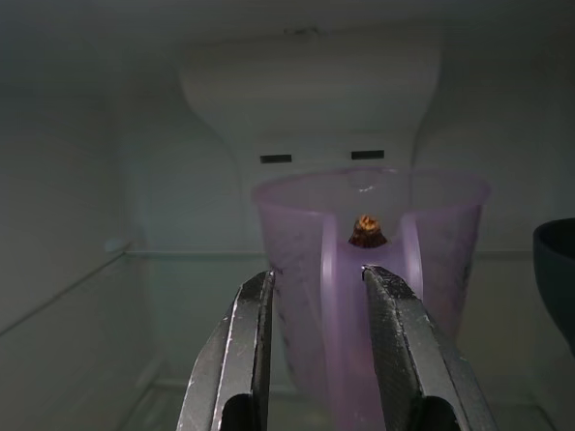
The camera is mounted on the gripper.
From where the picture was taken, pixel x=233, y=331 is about 7.8 centimeters away.
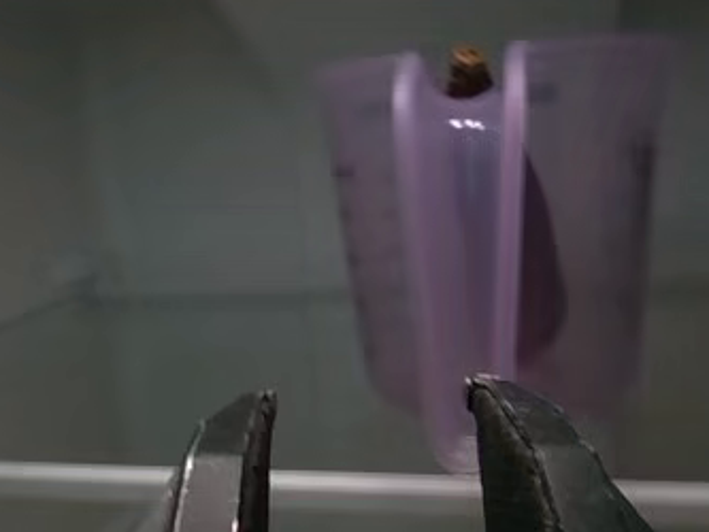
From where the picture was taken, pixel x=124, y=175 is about 50.0 centimeters away.
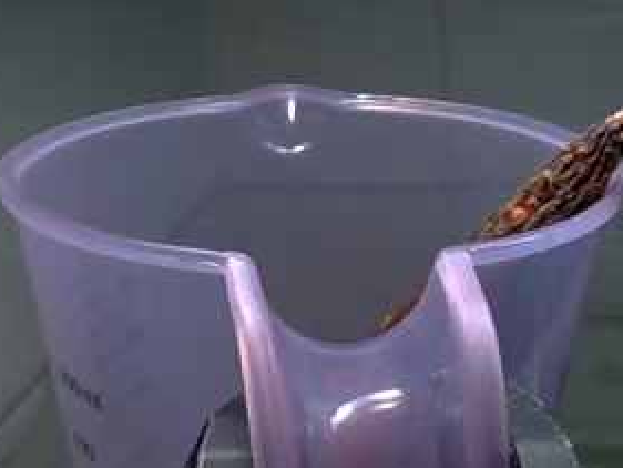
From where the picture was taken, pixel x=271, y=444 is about 7.8 centimeters away.
